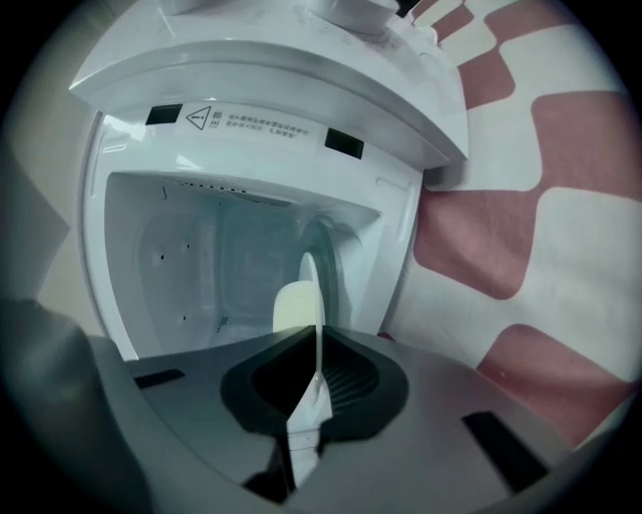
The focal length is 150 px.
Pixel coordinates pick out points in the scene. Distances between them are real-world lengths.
The segment joining pixel [248, 290] and pixel [378, 304] has a length of 31.7 centimeters.
The segment joining pixel [268, 314] and pixel [320, 120] has a length of 40.2 centimeters.
The segment joining pixel [224, 244] and pixel [262, 288] has a length of 13.3 centimeters.
The scene depth at pixel [417, 229] is 11.6 centimeters.
Pixel [378, 304] sits 11.0 centimeters from the camera.
Looking through the camera, pixel [224, 244] is about 28.9 centimeters away.
Relative to the camera, pixel [320, 120] sits at a depth of 6.4 centimeters.
Judging by eye, pixel [262, 288] is 34.3 centimeters from the camera.
